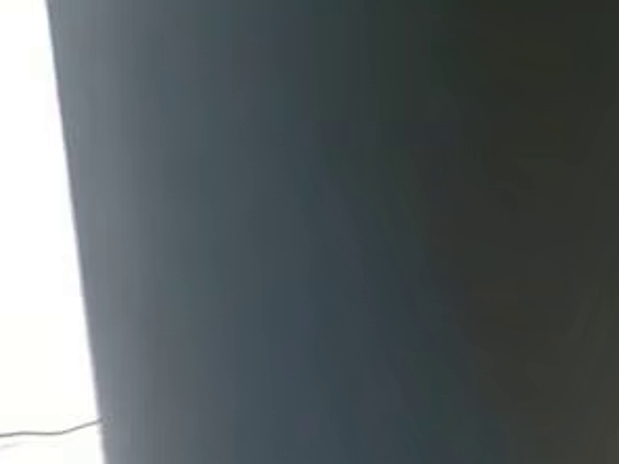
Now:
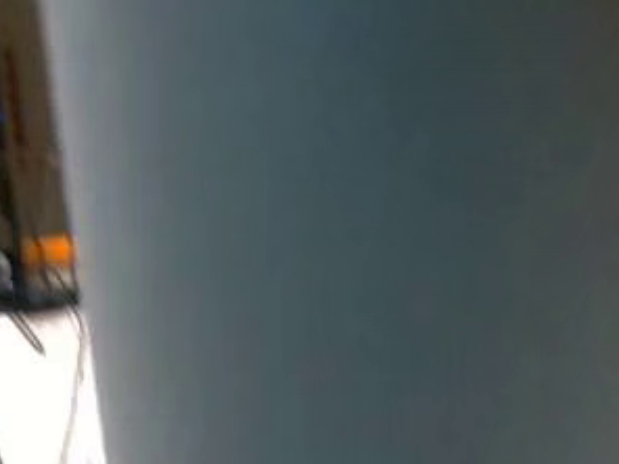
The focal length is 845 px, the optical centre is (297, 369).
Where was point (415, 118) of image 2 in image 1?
out of view
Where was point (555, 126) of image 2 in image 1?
out of view
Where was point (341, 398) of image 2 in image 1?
out of view
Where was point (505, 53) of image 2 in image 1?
out of view
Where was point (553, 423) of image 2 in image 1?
out of view
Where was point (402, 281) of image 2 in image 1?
out of view
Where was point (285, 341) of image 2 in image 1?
out of view
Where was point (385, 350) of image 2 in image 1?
out of view
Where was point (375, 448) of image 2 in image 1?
out of view
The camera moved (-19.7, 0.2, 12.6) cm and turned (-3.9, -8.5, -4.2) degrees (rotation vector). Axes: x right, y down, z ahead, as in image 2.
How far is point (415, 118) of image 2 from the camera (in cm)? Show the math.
In image 1: out of view, so can't triangulate
Estimated depth ≈ 3.9 cm
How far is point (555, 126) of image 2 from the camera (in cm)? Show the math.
In image 1: out of view, so can't triangulate
Estimated depth ≈ 3.8 cm
